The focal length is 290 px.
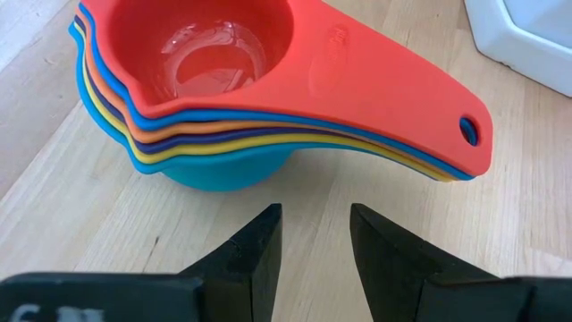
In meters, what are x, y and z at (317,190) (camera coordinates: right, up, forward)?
(0.015, -0.013, 0.146)

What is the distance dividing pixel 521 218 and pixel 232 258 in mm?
158

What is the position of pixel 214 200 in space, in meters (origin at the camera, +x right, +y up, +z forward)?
(-0.036, -0.018, 0.140)

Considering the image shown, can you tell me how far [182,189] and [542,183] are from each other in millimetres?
192

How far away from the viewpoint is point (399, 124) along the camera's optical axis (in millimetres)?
88

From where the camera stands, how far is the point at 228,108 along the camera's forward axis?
0.078 metres

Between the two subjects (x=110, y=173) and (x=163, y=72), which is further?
(x=110, y=173)

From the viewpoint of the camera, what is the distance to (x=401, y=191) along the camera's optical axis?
14.9 centimetres

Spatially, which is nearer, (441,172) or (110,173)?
(441,172)

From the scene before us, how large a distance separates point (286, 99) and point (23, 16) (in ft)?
0.646

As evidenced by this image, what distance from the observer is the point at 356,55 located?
0.090 meters

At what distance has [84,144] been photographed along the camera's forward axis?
0.478 feet

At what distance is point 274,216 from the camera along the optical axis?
3.64 inches

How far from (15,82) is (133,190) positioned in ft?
0.310

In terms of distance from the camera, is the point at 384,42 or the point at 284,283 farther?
the point at 284,283

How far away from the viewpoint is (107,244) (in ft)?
0.423

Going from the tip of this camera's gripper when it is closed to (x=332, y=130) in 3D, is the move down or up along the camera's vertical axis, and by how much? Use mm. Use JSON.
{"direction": "up", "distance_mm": 29}

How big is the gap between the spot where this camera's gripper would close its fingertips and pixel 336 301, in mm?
47

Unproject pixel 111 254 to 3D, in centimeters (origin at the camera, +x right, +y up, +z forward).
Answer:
(-7.9, -4.0, 12.7)

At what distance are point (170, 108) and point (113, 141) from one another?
94mm

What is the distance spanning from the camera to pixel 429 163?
9.5 cm

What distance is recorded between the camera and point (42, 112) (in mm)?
151

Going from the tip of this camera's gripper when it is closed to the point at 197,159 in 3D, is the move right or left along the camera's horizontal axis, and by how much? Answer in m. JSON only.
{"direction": "left", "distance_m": 0.038}

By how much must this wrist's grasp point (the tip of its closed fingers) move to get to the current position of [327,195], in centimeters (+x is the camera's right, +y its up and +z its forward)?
(0.9, 0.3, 3.6)

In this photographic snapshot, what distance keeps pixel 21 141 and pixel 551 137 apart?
0.955 ft
